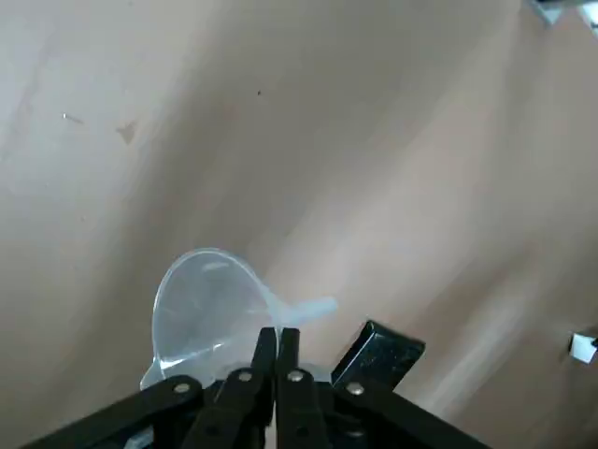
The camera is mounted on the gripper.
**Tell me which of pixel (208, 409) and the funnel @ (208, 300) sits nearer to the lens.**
Pixel (208, 409).

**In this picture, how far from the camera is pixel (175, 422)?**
Its depth is about 9.8 cm.

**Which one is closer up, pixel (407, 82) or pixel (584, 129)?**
Pixel (407, 82) is closer.

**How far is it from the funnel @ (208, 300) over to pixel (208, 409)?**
They're about 12.8 cm apart.

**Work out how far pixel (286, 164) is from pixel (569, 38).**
~40.4 cm

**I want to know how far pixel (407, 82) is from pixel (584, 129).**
Estimated: 31.4 cm.

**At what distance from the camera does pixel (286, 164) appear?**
42.4 cm, roughly.

